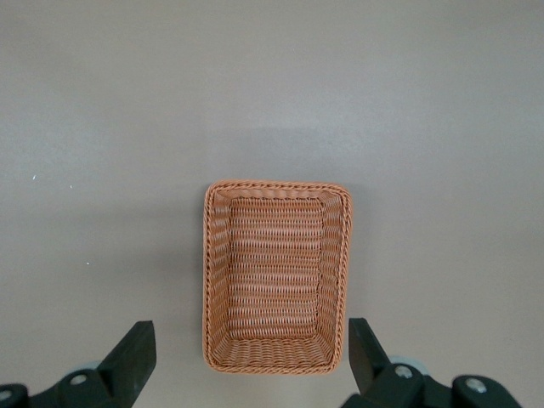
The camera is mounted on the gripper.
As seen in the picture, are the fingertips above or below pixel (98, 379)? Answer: above
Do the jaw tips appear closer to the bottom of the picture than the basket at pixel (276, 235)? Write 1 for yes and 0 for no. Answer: 1
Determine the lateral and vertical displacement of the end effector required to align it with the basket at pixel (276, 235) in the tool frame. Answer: right by 0.8 inches, then down by 1.8 inches
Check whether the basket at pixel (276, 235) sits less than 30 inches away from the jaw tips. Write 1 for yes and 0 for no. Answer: 1
